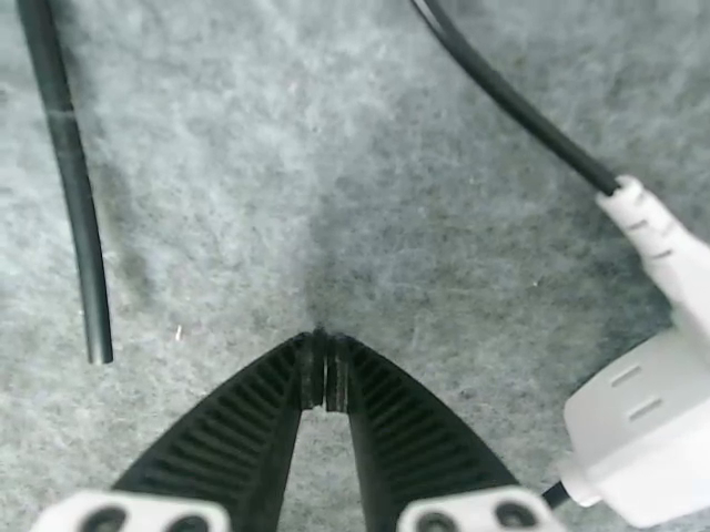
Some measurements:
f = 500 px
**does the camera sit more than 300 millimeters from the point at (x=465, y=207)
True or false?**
False

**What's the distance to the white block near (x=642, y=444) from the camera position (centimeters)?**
10.4 centimeters

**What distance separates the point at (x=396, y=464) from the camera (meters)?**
0.087 meters

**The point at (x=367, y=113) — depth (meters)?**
0.098 meters

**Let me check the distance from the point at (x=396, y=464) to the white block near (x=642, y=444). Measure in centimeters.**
5.5 centimeters

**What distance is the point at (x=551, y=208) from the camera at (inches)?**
4.2 inches

